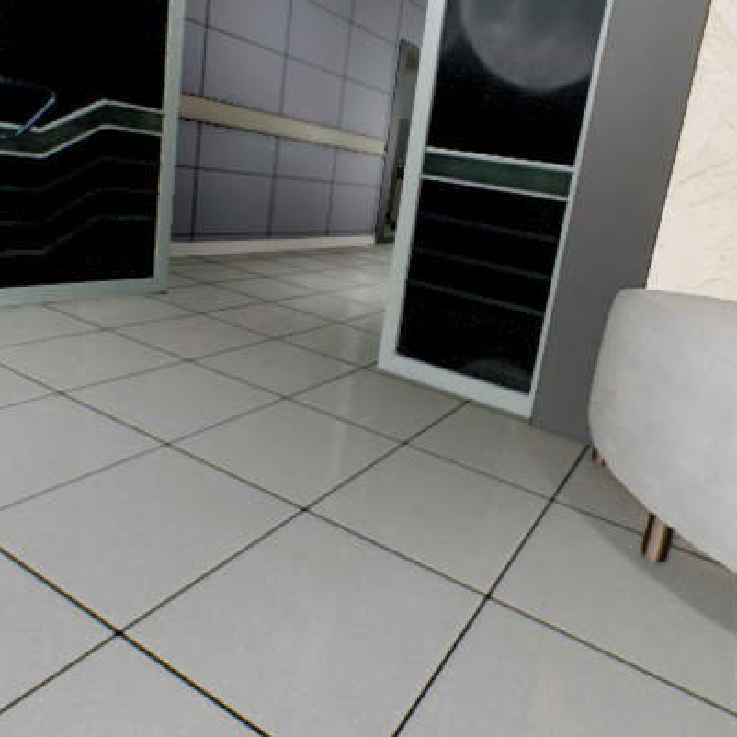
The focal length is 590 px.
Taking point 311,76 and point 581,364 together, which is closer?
point 581,364

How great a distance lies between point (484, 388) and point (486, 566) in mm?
1046

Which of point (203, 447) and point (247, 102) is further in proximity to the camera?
point (247, 102)

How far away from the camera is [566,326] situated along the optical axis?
2038 millimetres

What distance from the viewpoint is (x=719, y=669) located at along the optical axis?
117cm

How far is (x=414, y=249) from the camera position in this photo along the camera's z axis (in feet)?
7.92

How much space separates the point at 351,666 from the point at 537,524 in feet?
2.22

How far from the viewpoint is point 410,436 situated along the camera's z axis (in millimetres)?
2014

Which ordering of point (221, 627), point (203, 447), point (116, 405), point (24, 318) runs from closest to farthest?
point (221, 627)
point (203, 447)
point (116, 405)
point (24, 318)

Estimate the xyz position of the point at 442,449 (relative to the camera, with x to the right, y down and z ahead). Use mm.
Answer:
(250, 254, 1948)

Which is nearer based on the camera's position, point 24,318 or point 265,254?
point 24,318

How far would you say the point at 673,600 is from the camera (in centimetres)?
135

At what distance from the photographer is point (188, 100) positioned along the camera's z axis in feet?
13.1

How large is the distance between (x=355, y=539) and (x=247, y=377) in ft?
3.46

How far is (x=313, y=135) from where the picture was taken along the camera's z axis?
16.8 ft

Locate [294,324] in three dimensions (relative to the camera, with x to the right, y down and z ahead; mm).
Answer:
(-365, -246, 3119)

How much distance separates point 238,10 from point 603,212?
3.54m

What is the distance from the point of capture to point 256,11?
427 cm

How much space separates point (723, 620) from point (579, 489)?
1.78 ft

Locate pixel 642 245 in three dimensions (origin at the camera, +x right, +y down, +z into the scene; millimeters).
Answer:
(917, -412, 1833)

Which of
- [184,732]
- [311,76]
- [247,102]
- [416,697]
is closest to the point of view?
[184,732]

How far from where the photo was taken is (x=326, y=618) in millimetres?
1223

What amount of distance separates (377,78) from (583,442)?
4.87 m
